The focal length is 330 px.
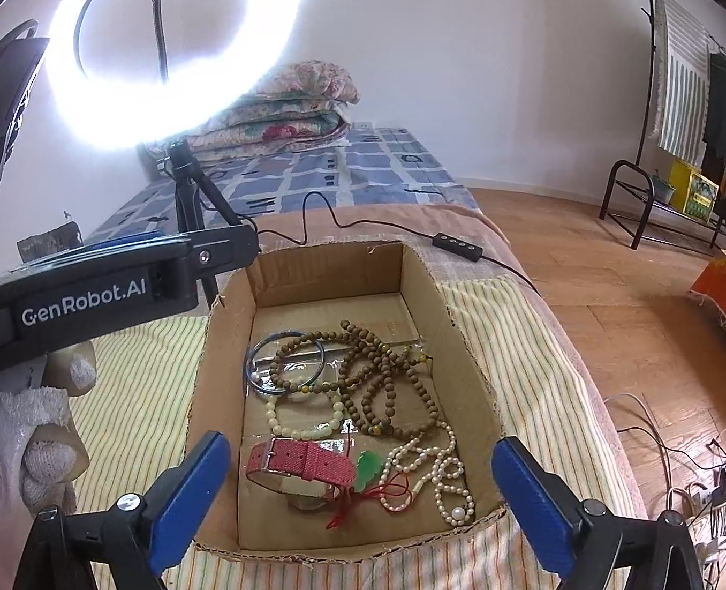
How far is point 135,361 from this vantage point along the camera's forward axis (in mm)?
284

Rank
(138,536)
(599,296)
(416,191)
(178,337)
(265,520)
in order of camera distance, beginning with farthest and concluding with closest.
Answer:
(599,296), (416,191), (178,337), (265,520), (138,536)

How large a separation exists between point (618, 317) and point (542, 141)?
3.580ft

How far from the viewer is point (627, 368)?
2.149ft

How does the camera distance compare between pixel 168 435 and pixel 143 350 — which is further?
pixel 143 350

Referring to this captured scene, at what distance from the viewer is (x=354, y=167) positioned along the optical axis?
0.821m

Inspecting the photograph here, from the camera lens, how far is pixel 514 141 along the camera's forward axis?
4.775 ft

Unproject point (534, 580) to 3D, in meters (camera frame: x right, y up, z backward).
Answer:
(0.112, -0.173, -0.127)

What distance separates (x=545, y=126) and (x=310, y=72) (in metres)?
1.238

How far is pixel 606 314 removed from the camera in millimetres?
825

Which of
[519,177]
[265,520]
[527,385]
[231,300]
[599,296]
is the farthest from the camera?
[519,177]

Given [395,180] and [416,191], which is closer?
[416,191]

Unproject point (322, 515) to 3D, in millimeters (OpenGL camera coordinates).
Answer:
(-25, -136, -170)

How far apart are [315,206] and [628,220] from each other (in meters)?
1.876

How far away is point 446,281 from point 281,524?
0.299m

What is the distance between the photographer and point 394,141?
1.129 m

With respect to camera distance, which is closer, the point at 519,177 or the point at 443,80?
the point at 443,80

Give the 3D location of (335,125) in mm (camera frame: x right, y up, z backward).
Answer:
(-88, 573, -1000)

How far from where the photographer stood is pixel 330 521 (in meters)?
0.167

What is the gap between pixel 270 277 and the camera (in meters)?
0.325

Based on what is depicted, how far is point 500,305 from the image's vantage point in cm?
32.5

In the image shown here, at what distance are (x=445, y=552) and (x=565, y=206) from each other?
6.059 feet
